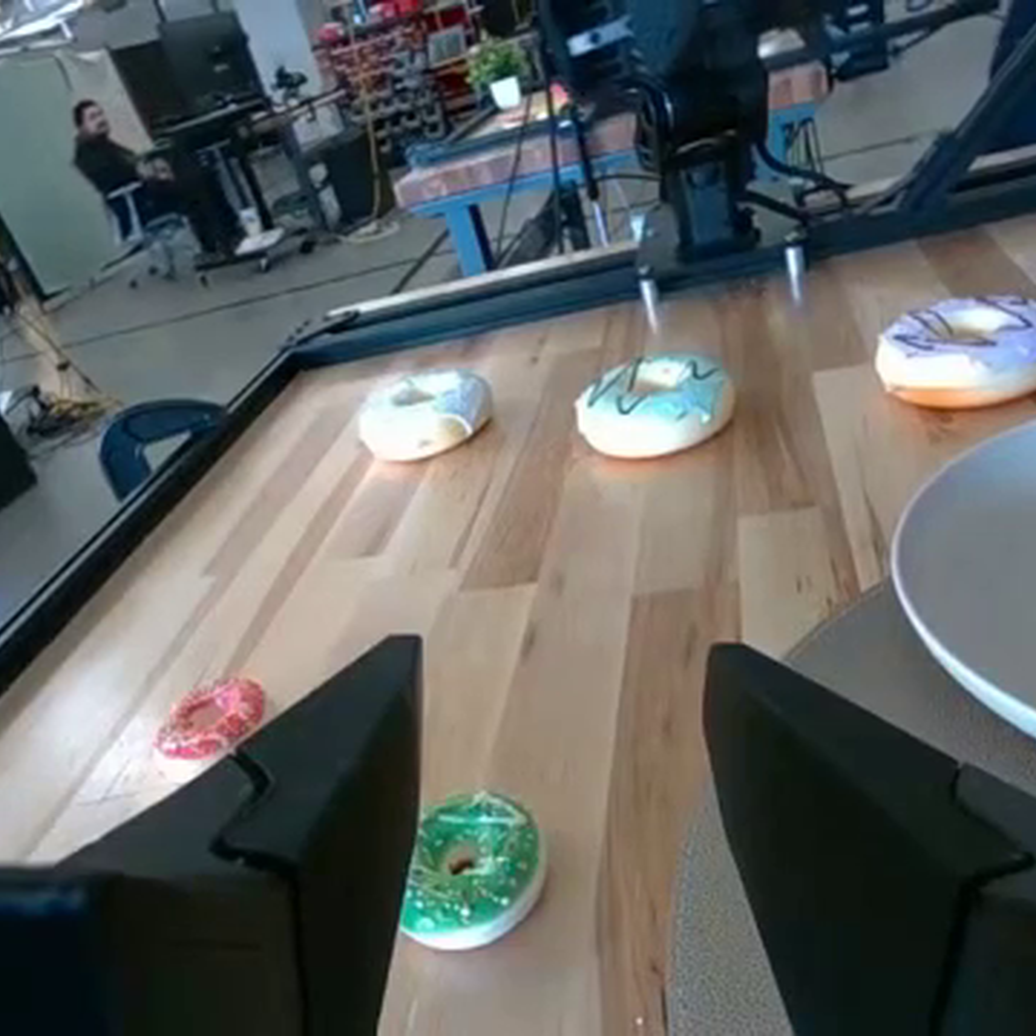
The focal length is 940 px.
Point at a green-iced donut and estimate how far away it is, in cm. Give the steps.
Position in the image: (657, 404)
Opposite edges: (575, 421), (731, 390)
Apparent span = sqrt((731 - 575)**2 + (421 - 390)**2) = 159 px
True span ~ 8.4 cm
Distance from the camera = focal length * true span / apparent span = 940 * 8.4 / 159 = 49.7 cm
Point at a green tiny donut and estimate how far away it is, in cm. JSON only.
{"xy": [470, 861], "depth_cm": 26.8}
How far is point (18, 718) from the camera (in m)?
0.448
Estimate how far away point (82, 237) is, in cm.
434.8
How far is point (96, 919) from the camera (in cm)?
3.4
